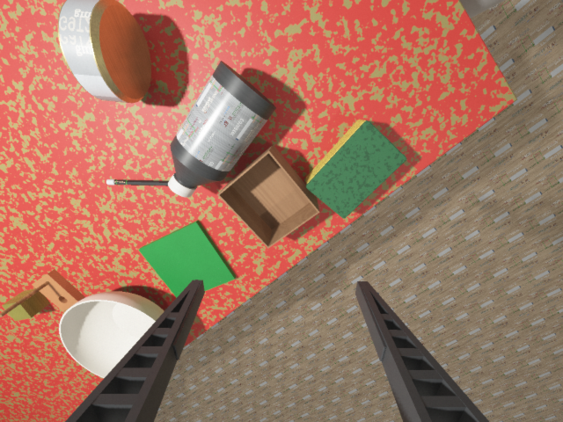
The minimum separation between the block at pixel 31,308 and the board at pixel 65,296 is 16 mm.
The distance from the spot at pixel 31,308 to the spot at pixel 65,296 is 56 mm.
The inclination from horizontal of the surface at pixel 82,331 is 55°.
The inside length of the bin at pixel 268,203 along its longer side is 86 mm.
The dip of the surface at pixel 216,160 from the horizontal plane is 35°.
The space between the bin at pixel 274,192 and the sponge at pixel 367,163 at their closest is 4 mm.
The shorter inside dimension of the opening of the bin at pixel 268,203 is 75 mm.
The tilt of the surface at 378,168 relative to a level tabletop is 0°.
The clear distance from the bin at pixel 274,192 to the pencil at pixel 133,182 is 52 mm.
